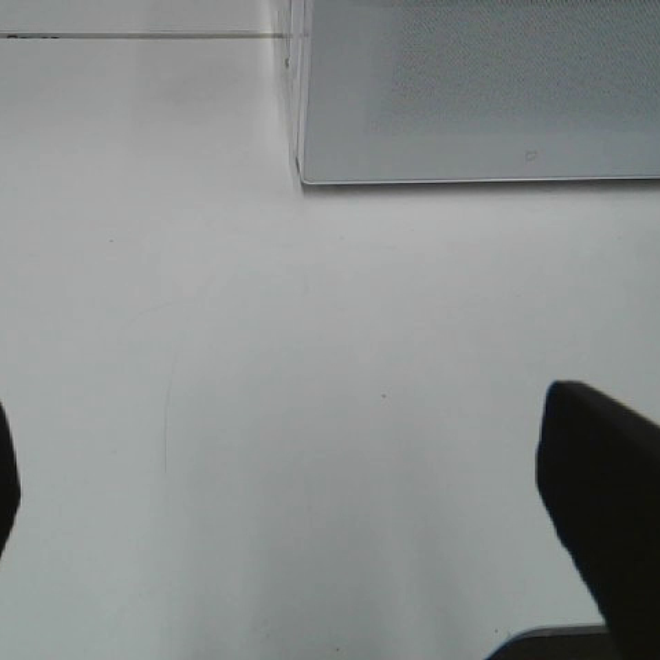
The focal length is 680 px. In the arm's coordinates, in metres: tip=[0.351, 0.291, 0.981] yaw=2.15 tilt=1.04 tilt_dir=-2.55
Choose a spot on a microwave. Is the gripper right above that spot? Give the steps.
Microwave: pixel (411, 90)
Spot straight below the gripper: below the picture
Offset right in the picture ≈ 0.089 m
Offset up in the picture ≈ 0.337 m
Picture right, in the arm's axes = (cos(yaw), sin(yaw)) = (cos(2.15), sin(2.15)) = (-0.547, 0.837)
Picture up, in the arm's axes = (-sin(yaw), cos(yaw)) = (-0.837, -0.547)
Move = offset right × picture right + offset up × picture up = 0.089 × (-0.547, 0.837) + 0.337 × (-0.837, -0.547) = (-0.331, -0.110) m
Target = tip + move = (0.351, 0.291) + (-0.331, -0.110) = (0.020, 0.181) m
Length of the move = √((-0.331)² + (-0.110)²) = 0.349 m
Lined up (within 0.02 m)? 0.349 ≥ 0.02, so no
